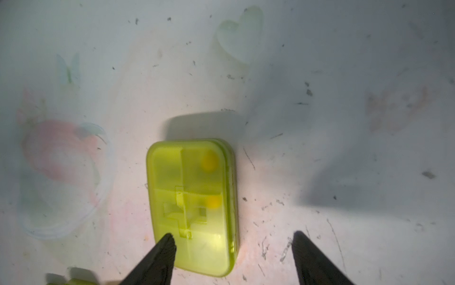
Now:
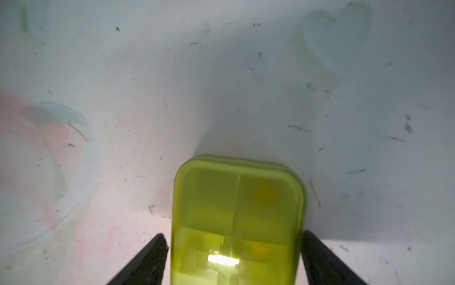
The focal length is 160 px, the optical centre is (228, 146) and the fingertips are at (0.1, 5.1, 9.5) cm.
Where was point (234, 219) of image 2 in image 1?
[184, 181]
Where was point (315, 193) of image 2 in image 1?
[249, 158]
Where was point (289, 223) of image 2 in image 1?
[218, 179]
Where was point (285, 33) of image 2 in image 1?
[207, 43]
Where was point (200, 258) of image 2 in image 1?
[167, 212]
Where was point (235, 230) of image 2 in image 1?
[185, 189]
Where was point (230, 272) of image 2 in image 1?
[186, 219]
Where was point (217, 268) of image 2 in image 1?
[177, 217]
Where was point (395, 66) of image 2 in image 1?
[287, 46]
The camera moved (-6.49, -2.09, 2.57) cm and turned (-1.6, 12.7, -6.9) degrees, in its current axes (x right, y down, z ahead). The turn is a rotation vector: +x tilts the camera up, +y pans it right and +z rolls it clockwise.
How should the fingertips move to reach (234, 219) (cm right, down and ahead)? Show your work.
Match in image 1: (184, 181)
Lens distortion: small
With the camera's turn undone = (184, 181) rotated by (1.6, -12.7, 6.9) degrees = (139, 171)
Parallax in x = 139 - 234 = -95 px
Pixels from centre = 139 - 228 = -89 px
Depth = (focal length * move right - pixels from centre * move ahead) / parallax = (160 * (-6.49) - (-89) * 2.57) / (-95) = (-1038.4 - (-228.73)) / (-95) = -809.67 / (-95) = 8.5 cm
Right of the camera: about 0.3 cm
Down from the camera: about 3.6 cm
Offset = (right, down, depth) - fingertips = (0.3, 3.6, 8.5) - (0.1, 5.1, 9.5) = (0.2, -1.5, -1.0) cm
Between the fingers? maybe
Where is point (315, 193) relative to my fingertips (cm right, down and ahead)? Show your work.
Match in image 1: (249, 158)
Lens distortion: small
With the camera's turn undone = (249, 158) rotated by (1.6, -12.7, 6.9) degrees = (212, 154)
Parallax in x = 212 - 315 = -103 px
Pixels from centre = 212 - 228 = -16 px
Depth = (focal length * move right - pixels from centre * move ahead) / parallax = (160 * (-6.49) - (-16) * 2.57) / (-103) = (-1038.4 - (-41.12)) / (-103) = -997.28 / (-103) = 9.7 cm
Right of the camera: about 5.3 cm
Down from the camera: about 2.6 cm
Offset = (right, down, depth) - fingertips = (5.3, 2.6, 9.7) - (0.1, 5.1, 9.5) = (5.2, -2.5, 0.2) cm
Between the fingers? no
